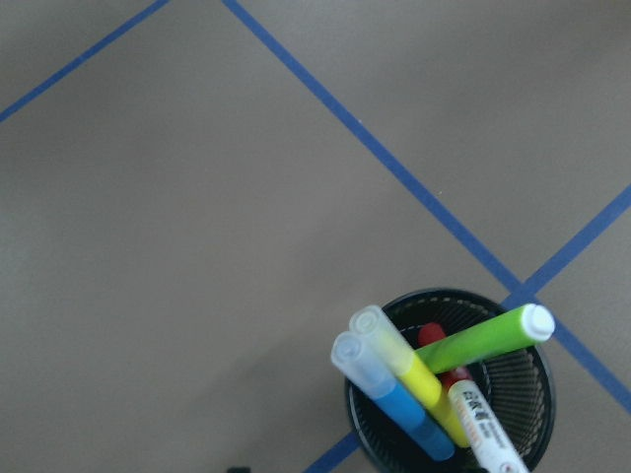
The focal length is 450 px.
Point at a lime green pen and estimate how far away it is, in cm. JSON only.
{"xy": [526, 325], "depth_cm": 18.5}
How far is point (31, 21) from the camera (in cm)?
44.1
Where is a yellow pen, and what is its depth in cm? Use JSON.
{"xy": [371, 324], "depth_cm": 19.8}
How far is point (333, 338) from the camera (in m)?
0.31
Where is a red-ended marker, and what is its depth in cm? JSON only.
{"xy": [496, 453], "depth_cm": 18.9}
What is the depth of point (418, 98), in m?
0.36
